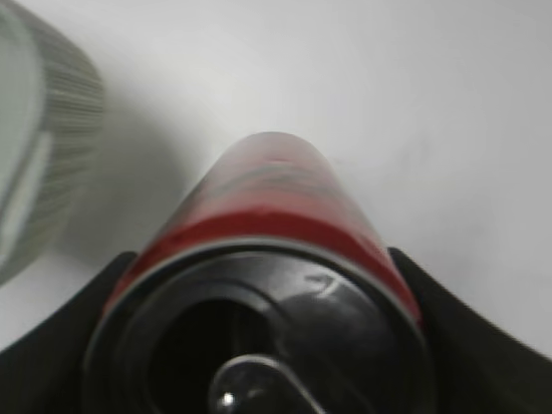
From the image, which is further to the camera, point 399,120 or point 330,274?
point 399,120

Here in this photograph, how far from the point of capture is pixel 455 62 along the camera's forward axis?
1.182 ft

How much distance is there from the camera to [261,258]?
0.079m

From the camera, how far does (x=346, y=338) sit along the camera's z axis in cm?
8.0

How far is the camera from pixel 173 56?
36.2cm

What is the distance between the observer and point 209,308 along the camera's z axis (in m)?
0.080

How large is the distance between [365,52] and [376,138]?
64 millimetres

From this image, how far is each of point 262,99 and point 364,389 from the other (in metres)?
0.304

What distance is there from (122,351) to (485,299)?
33.3cm

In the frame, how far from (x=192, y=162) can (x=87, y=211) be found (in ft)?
0.279

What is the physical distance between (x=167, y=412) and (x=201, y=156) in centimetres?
29.0

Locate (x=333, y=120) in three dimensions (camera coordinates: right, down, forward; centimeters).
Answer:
(4.3, -6.4, 36.2)

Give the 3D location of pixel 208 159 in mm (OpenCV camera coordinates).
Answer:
(-50, -35, 363)

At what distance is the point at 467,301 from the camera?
1.188ft

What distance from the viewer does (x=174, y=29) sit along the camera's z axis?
0.362 metres

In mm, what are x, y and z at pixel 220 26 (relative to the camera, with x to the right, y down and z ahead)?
(-41, -135, 362)

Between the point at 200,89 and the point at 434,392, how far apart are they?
0.313 meters

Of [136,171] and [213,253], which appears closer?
[213,253]

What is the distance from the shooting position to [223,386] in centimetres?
7.8

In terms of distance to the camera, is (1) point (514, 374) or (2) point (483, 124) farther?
(2) point (483, 124)

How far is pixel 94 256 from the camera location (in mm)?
365
